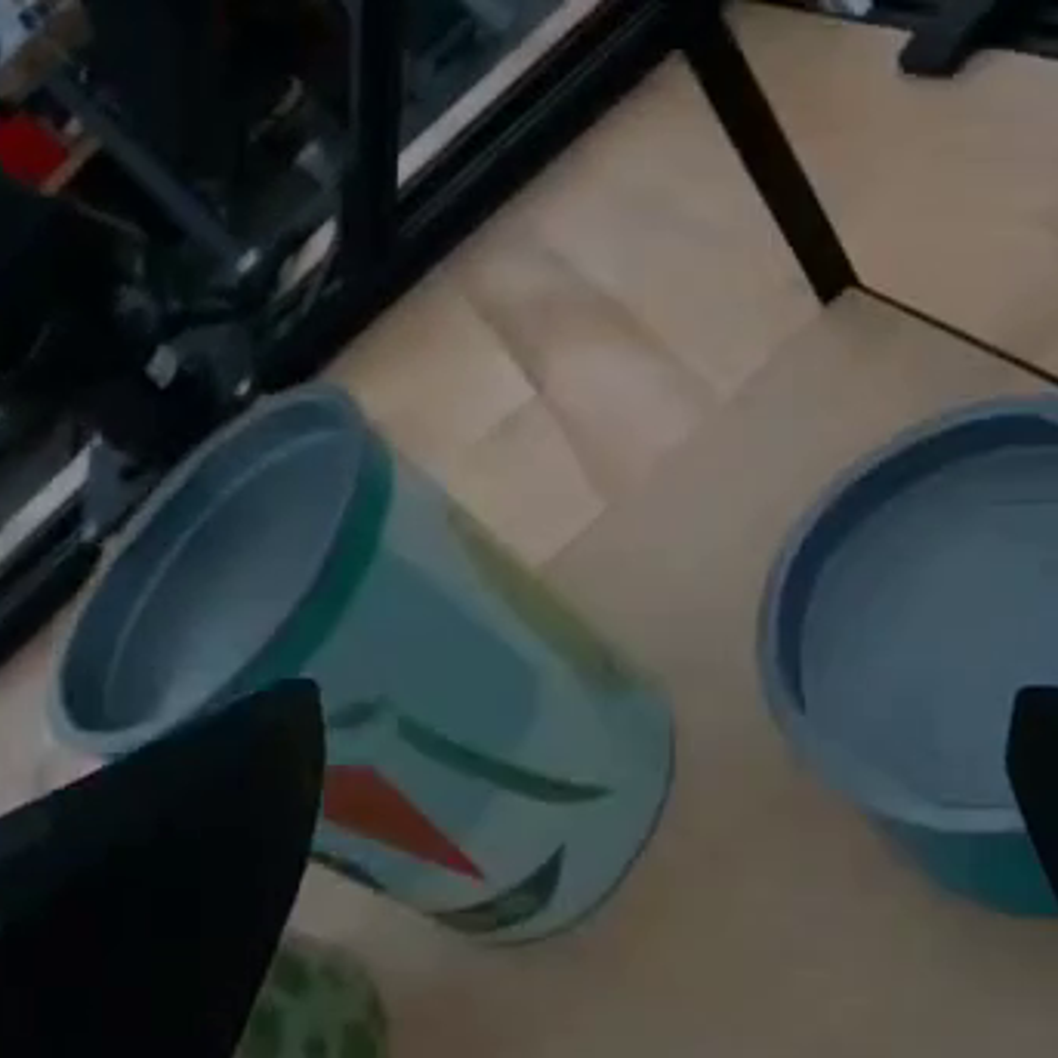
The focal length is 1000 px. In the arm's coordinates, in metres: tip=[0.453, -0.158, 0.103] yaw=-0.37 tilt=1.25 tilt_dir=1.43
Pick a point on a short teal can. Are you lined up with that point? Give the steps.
Short teal can: pixel (1025, 643)
Where the gripper would land if it went straight down: (926, 967)
Gap right in the picture ~ 0.032 m
Gap up in the picture ~ 0.026 m
Picture right, in the arm's axes = (cos(yaw), sin(yaw)) = (cos(-0.37), sin(-0.37)) = (0.932, -0.362)
Picture up, in the arm's axes = (-sin(yaw), cos(yaw)) = (0.362, 0.932)
Move = gap right * picture right + gap up * picture up = 0.032 * (0.932, -0.362) + 0.026 * (0.362, 0.932) = (0.039, 0.013) m
Target = tip + move = (0.453, -0.158) + (0.039, 0.013) = (0.492, -0.145) m
Length of the move = sqrt(0.039**2 + 0.013**2) = 0.041 m
Lined up (within 0.02 m)? 0.041 >= 0.02, so no
